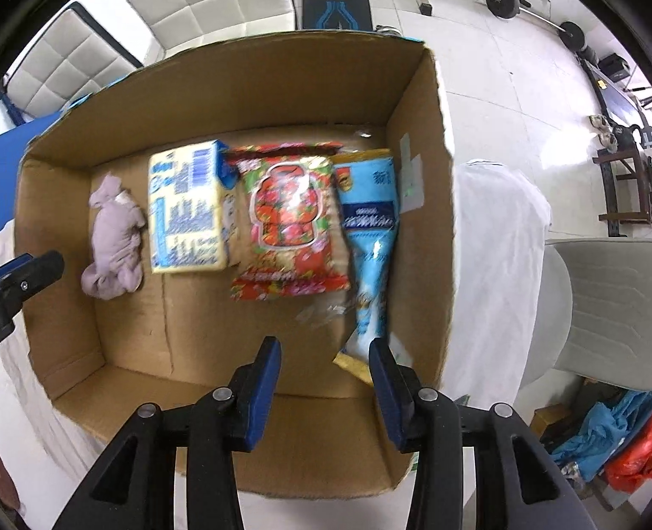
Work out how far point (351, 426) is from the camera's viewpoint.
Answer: 170 mm
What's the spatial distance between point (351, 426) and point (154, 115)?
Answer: 271 mm
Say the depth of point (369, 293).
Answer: 166 mm
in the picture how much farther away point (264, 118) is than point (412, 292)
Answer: 33 mm
